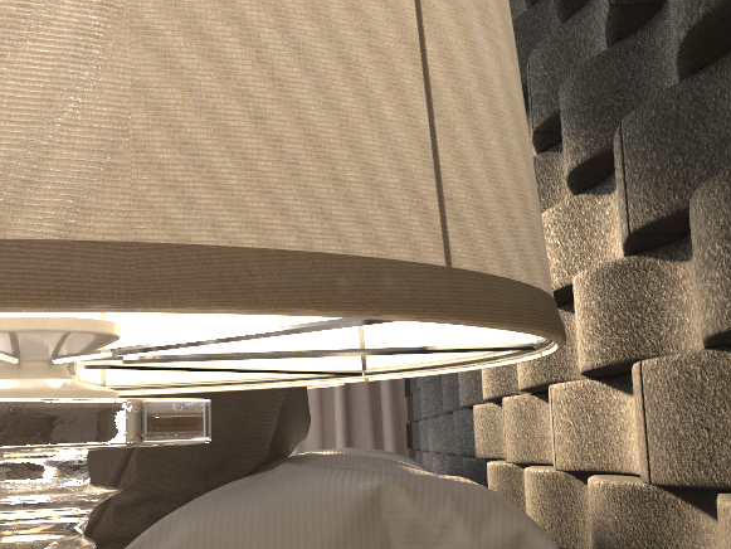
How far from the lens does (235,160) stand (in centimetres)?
30

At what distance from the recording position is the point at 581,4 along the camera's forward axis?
1.18 meters

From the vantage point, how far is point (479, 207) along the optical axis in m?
0.37

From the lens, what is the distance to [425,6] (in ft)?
1.20

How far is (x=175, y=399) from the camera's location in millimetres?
478

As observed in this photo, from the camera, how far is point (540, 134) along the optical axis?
1.33 meters

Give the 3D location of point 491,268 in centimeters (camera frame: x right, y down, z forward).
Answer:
(4, 0, 37)

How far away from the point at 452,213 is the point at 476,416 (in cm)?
172

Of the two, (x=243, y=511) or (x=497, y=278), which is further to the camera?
(x=243, y=511)

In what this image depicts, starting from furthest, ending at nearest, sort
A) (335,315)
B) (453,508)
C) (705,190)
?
(453,508) → (705,190) → (335,315)

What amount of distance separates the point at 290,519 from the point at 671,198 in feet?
1.86

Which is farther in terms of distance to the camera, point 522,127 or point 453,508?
point 453,508

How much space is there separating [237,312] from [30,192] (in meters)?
0.06

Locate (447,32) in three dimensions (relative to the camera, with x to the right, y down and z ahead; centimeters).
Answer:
(3, -8, 37)

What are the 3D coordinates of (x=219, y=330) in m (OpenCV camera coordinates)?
(-0.09, 0.04, 0.71)

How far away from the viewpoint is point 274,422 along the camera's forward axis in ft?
5.53

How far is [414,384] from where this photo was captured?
4.00 meters

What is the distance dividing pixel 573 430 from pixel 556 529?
21 cm

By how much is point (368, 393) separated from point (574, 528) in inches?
125

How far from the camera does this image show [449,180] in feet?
1.16

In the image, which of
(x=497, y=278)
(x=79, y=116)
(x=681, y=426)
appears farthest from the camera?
(x=681, y=426)

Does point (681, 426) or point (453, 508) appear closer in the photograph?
point (681, 426)

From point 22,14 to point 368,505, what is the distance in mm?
959
